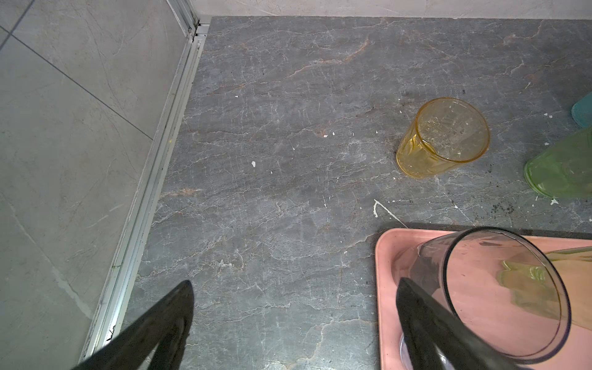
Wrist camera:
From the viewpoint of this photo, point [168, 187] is 34.4 cm away.
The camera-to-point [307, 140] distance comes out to 35.5 cm.
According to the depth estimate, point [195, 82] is 41.0 cm from the camera.
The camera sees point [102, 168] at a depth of 33.0 cm.
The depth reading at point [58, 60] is 26.4 cm.
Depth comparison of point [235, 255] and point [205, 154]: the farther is point [205, 154].
